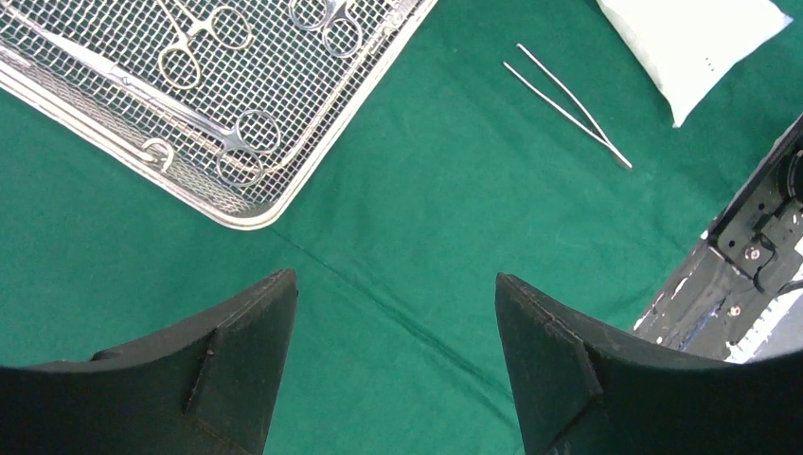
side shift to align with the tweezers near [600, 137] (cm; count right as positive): 16
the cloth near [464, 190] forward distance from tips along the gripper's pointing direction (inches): 6
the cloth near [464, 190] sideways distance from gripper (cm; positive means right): 5
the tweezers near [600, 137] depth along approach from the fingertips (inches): 7
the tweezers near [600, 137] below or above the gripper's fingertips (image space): above
